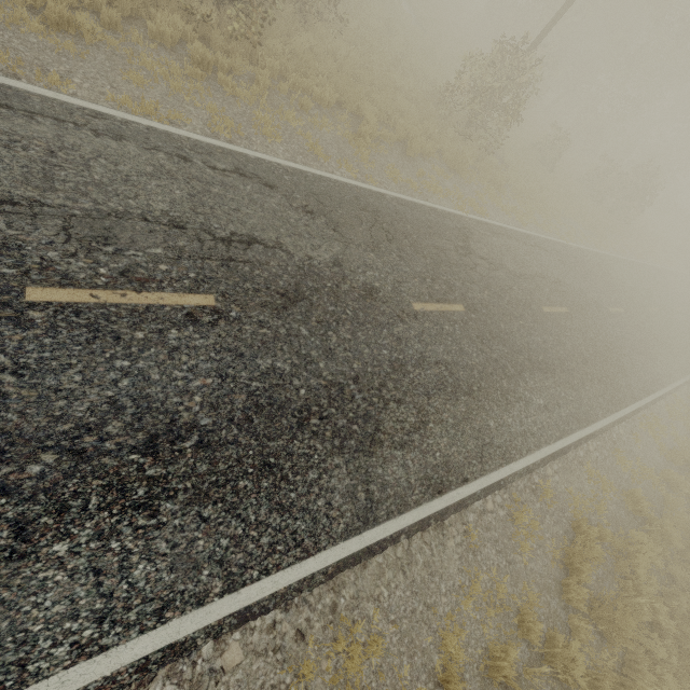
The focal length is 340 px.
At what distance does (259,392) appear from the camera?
4.67 metres

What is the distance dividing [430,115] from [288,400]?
12964 mm

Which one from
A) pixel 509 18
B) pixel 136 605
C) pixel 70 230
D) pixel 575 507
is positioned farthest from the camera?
pixel 509 18

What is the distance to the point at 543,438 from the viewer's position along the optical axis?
7.86 meters

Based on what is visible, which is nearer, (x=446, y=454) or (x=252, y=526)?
(x=252, y=526)

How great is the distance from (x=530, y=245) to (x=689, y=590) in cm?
1099

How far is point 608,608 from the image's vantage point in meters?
6.22

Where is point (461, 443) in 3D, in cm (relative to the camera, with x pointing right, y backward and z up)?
(216, -636, -182)

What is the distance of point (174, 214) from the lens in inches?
206

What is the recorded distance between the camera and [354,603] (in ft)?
14.3

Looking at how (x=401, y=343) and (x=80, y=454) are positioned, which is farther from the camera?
(x=401, y=343)

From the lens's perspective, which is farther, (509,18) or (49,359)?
(509,18)

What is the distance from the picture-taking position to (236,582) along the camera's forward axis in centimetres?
370

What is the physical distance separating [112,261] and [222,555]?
3.79 m

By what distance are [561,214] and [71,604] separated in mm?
22227

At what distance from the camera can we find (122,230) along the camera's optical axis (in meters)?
4.68

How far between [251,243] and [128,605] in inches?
192

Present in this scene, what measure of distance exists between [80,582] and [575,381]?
11.2m

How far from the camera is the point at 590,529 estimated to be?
281 inches

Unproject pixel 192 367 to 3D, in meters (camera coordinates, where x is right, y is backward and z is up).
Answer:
(-1.93, -4.36, -0.28)

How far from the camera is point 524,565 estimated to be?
20.1 ft

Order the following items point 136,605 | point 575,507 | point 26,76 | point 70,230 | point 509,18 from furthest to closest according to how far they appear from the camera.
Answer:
1. point 509,18
2. point 575,507
3. point 26,76
4. point 70,230
5. point 136,605
